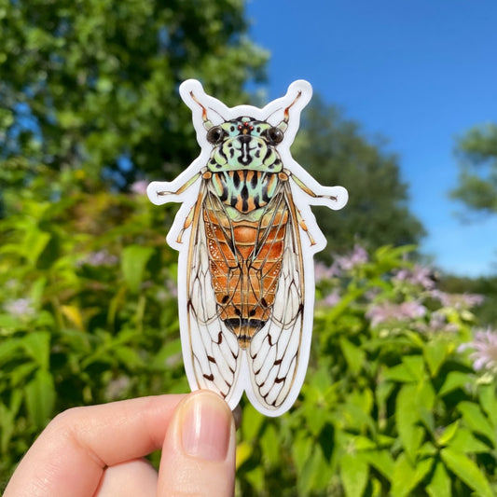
Q: Range to the sticker, in m? Number only.
A: 0.181
Q: How long is the sticker, in m? Number only.
A: 0.077
